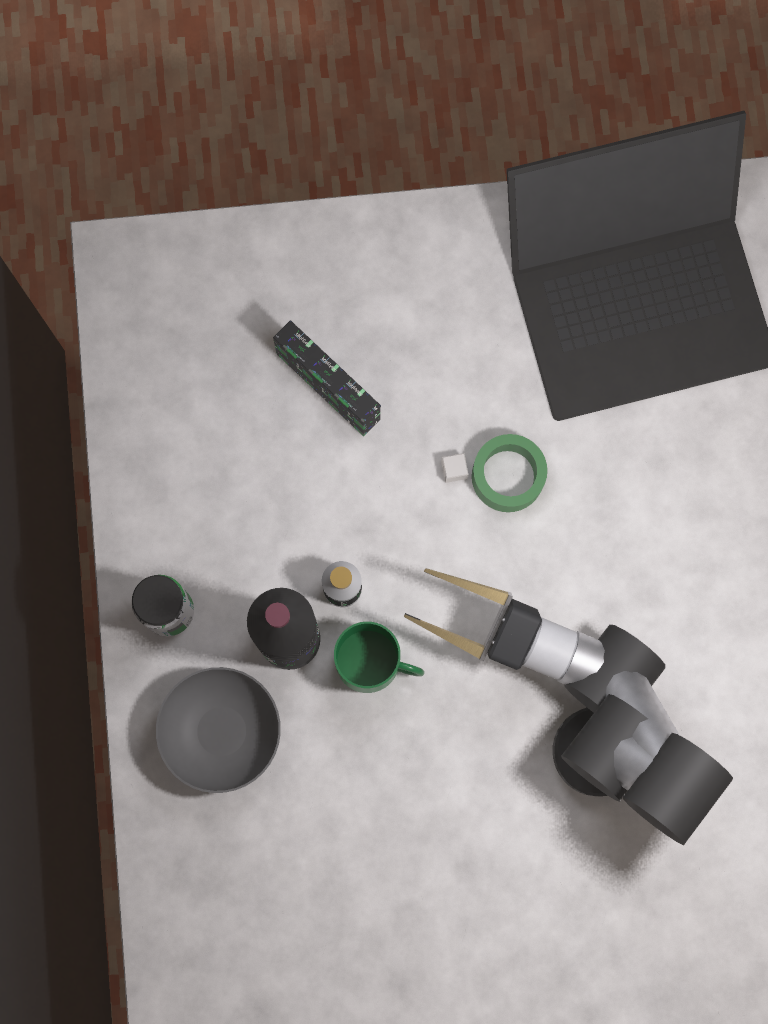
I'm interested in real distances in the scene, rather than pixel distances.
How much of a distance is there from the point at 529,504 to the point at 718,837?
53.9 centimetres

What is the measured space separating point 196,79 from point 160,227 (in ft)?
2.949

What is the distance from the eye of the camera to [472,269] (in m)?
2.449

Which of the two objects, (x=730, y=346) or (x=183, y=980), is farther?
(x=730, y=346)

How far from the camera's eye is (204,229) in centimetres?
245.7

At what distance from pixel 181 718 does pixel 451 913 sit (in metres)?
0.465

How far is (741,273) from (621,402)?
269 mm

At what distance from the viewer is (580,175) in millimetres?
2301

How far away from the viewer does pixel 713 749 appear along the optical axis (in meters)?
2.329

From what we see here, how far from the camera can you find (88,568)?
10.093ft

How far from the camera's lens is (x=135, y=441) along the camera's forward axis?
240.0 centimetres

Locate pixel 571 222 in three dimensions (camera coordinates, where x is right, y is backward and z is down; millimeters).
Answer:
(270, -2372, -417)

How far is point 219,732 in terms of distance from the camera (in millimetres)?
2324

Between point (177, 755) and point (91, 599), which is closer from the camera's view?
point (177, 755)

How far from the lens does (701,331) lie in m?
2.423

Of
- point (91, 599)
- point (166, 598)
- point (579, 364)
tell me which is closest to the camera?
point (166, 598)

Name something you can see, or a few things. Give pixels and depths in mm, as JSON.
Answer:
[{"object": "box", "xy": [327, 378], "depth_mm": 2324}]

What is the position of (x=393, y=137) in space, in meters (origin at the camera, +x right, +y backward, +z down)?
(0.019, -3.228, -0.735)
